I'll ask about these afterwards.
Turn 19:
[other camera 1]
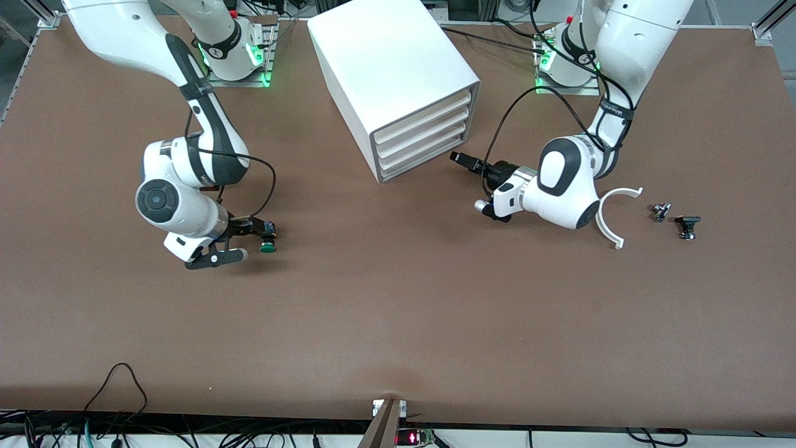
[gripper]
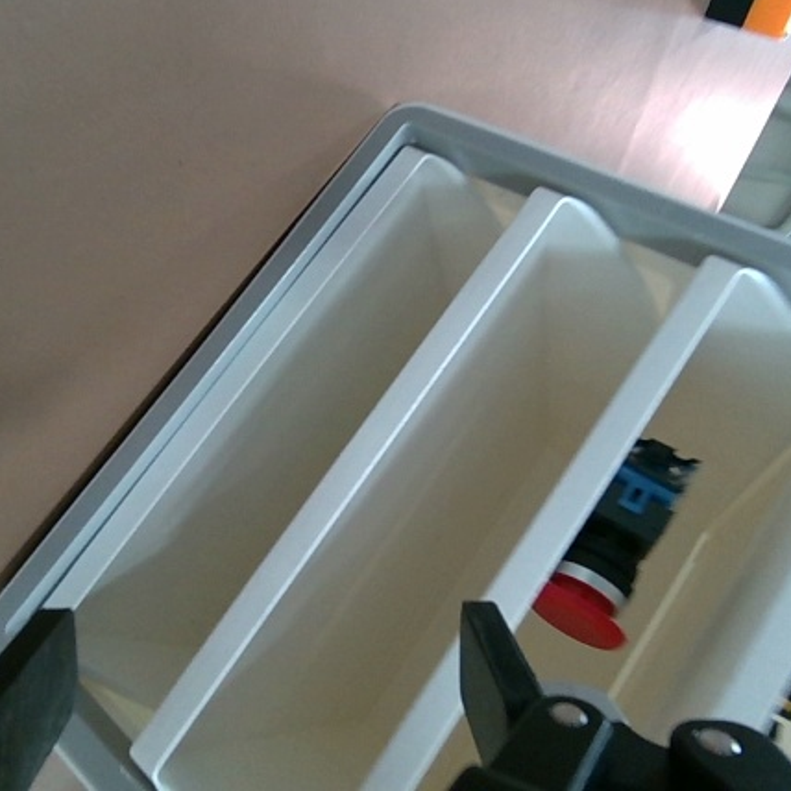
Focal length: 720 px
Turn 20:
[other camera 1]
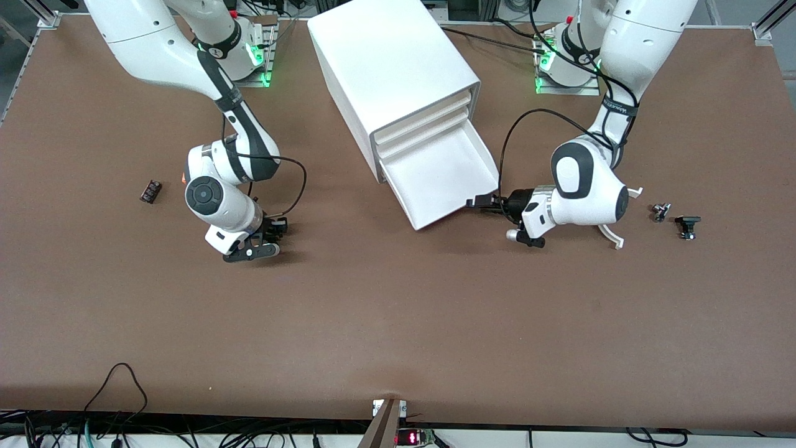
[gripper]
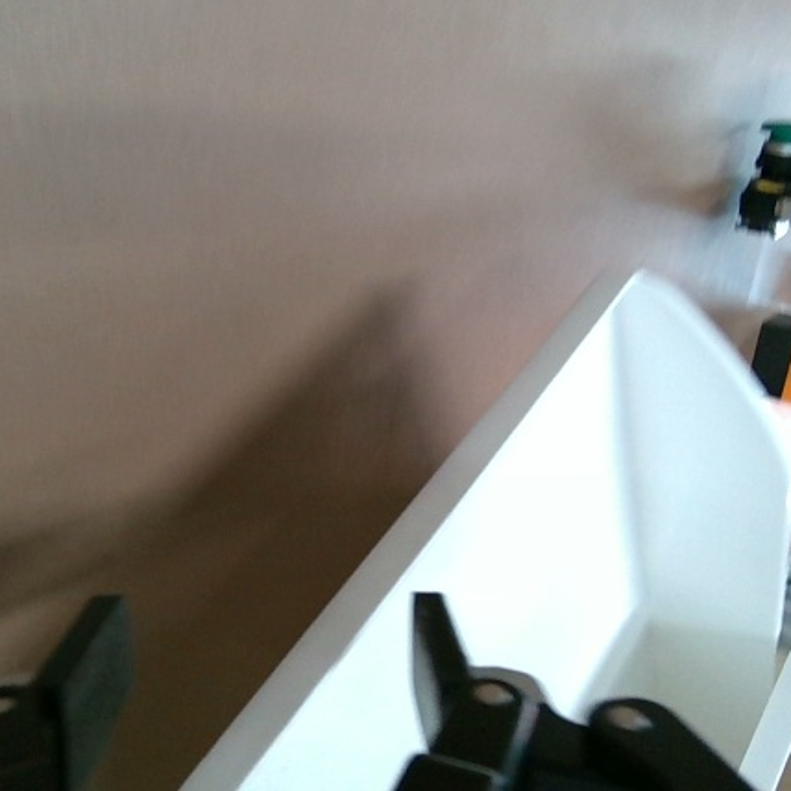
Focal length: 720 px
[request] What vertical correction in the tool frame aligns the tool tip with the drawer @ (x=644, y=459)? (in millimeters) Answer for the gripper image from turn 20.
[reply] Should be 6 millimeters up.
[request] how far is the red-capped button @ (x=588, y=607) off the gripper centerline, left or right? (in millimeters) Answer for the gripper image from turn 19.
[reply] For the red-capped button @ (x=588, y=607): 103 millimeters right.
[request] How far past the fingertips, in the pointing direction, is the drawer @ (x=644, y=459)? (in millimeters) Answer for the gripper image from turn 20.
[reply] 138 millimeters more.
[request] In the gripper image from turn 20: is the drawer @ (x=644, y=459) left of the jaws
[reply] nope
